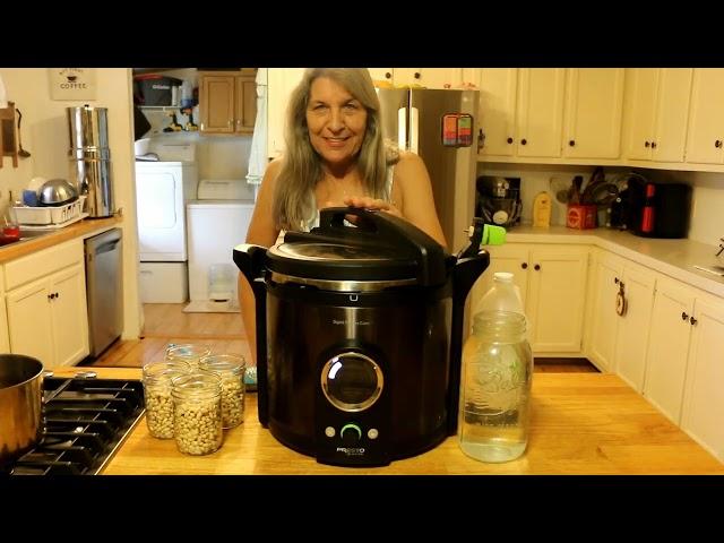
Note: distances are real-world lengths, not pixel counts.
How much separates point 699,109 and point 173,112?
183 inches

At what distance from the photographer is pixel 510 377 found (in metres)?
0.91

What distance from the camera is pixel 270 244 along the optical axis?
1544 mm

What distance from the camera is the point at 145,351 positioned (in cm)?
433

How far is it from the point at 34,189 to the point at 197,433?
3.40 m

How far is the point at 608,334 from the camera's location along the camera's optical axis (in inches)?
150

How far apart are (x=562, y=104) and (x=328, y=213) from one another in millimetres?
3544

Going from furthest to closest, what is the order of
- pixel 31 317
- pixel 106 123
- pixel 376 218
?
1. pixel 106 123
2. pixel 31 317
3. pixel 376 218

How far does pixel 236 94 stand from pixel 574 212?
3270 millimetres

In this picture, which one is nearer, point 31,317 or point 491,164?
point 31,317

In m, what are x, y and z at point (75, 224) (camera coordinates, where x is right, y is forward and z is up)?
(-1.74, 3.93, 0.29)

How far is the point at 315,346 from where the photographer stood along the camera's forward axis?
0.83m

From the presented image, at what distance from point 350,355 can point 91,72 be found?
13.9ft

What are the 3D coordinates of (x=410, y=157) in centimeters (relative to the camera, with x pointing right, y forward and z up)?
(12, 160, 28)

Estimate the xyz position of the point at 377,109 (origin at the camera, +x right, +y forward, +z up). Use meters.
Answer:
(0.03, 1.41, 0.35)

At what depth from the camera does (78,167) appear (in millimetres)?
4164

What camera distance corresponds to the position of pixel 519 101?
4.13 m

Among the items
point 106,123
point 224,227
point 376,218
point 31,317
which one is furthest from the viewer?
point 224,227

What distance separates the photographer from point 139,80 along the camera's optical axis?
612cm

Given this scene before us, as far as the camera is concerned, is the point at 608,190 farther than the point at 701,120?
Yes

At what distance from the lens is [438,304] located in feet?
2.86

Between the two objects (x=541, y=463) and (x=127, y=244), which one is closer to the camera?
(x=541, y=463)

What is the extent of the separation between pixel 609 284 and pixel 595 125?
108cm
